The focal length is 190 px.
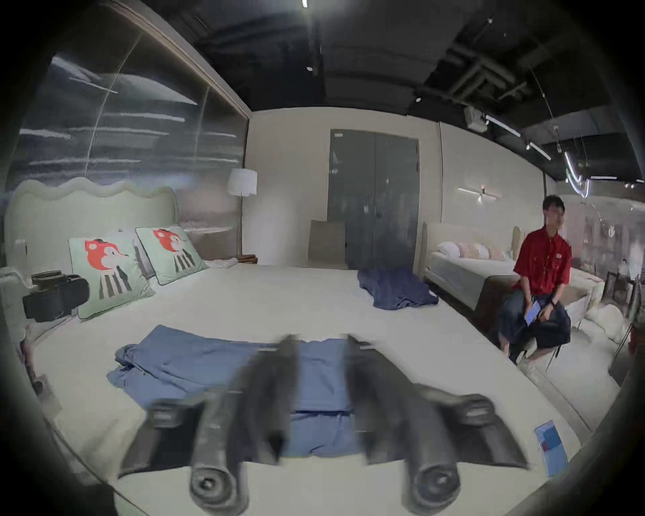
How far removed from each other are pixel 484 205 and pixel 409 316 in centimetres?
342.6

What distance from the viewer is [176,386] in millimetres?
261

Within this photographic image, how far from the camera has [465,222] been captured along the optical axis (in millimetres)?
2652

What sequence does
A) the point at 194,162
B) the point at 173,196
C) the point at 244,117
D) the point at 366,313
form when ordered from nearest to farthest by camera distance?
1. the point at 366,313
2. the point at 173,196
3. the point at 194,162
4. the point at 244,117

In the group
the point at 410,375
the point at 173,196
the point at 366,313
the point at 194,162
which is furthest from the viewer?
the point at 194,162

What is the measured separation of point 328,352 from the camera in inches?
17.41

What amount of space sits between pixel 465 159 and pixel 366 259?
8.457 feet

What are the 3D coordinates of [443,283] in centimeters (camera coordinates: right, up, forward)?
(153.1, -31.4, 208.0)

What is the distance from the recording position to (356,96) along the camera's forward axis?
7.013ft

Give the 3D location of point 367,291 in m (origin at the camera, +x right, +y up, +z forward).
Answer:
(0.220, -0.161, 0.914)

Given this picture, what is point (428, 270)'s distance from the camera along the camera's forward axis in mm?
2543

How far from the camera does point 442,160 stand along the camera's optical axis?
2.509 meters

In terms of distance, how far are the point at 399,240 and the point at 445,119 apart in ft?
8.103

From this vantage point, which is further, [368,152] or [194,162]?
[368,152]

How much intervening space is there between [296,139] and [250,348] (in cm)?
300.7

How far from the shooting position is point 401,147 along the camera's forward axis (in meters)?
2.535

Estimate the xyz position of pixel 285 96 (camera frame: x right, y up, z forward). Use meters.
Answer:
(-0.619, 2.741, 2.427)

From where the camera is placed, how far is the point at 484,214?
258.4 cm

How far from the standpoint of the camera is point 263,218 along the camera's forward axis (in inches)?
109.81

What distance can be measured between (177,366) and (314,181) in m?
2.775

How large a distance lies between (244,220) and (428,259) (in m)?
2.892

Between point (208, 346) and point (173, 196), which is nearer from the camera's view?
point (208, 346)

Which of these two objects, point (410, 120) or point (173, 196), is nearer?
point (173, 196)
